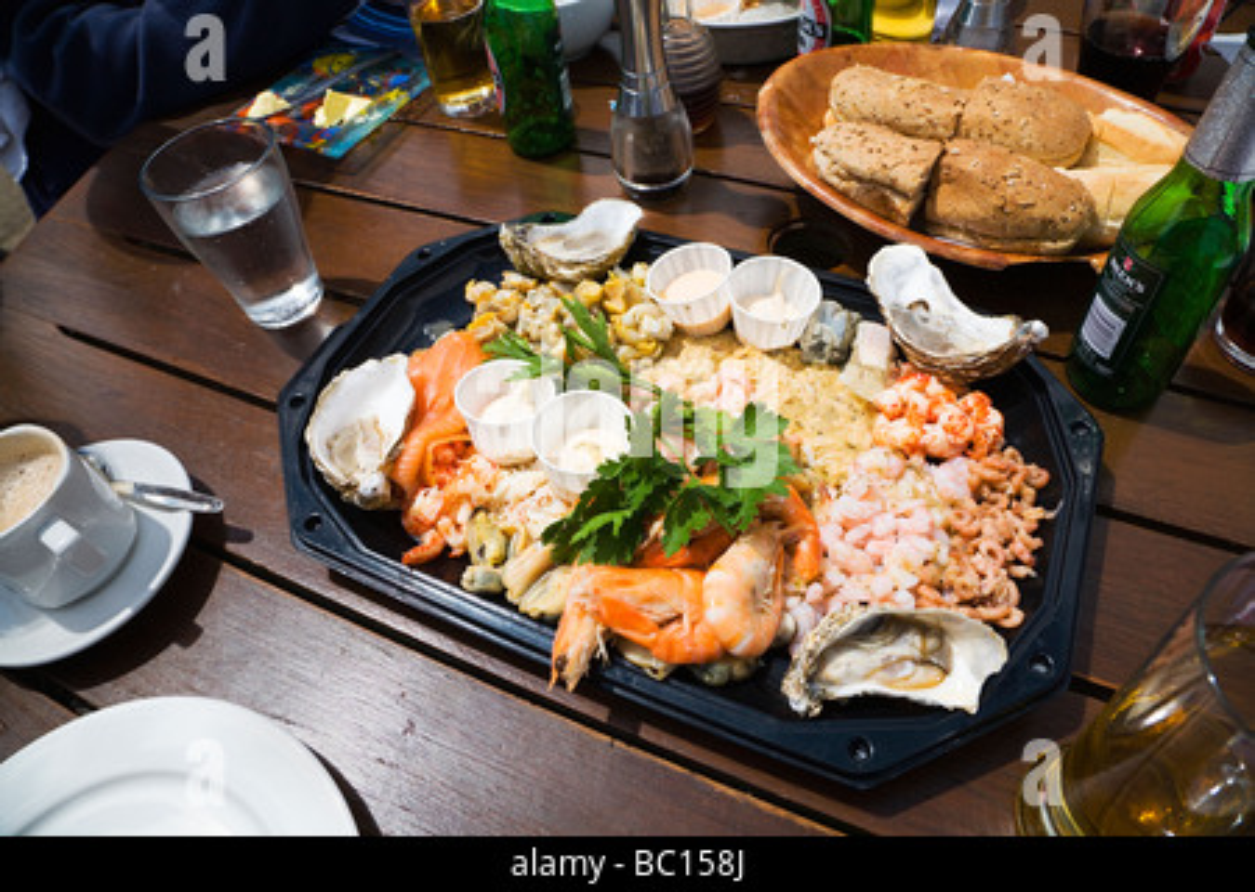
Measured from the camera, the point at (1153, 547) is 42.6 cm away.
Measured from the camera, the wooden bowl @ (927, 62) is 62.2 cm away.
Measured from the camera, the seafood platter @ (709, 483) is 42.7 cm away.
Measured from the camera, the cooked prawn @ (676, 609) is 40.2 cm away.
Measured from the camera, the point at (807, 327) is 50.9 cm away.
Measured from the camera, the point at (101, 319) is 64.1 cm away.
